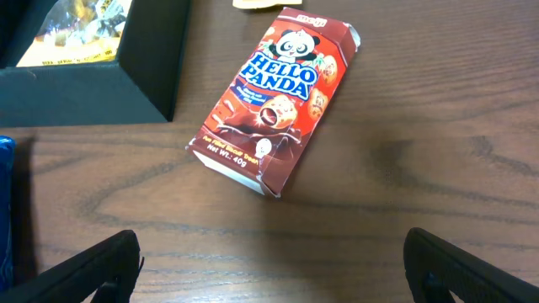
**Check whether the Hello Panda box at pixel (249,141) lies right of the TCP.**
nope

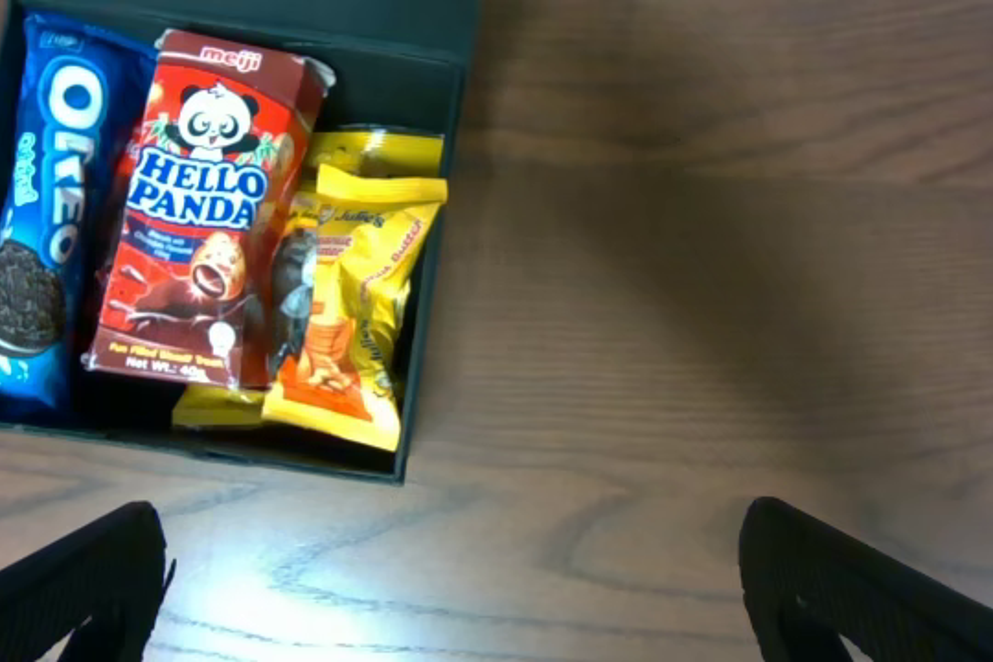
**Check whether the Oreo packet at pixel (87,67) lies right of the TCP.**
nope

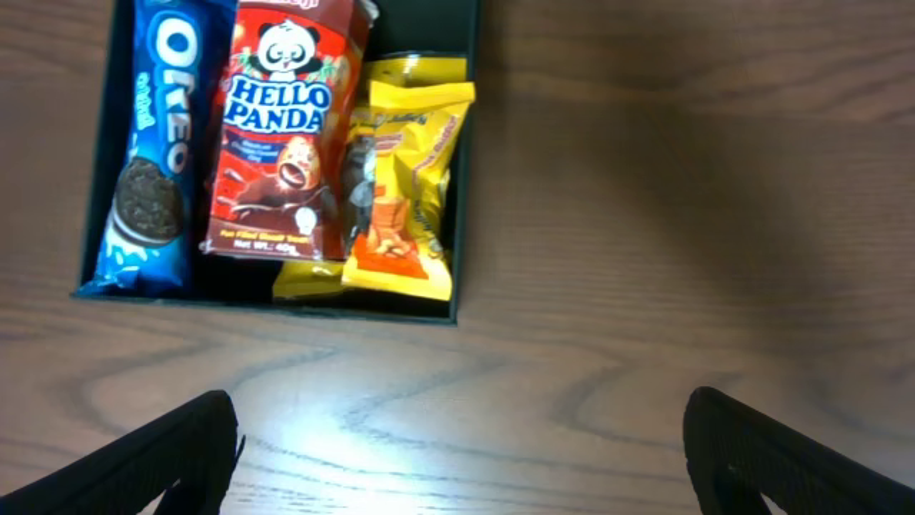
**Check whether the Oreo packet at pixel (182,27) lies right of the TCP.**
nope

